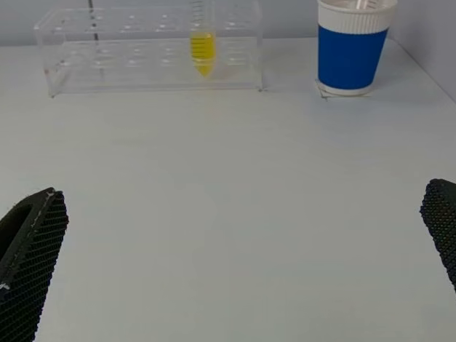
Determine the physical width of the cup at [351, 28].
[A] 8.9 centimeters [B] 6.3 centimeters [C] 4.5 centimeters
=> [B]
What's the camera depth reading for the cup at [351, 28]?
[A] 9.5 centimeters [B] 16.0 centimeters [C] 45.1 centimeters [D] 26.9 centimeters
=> [C]
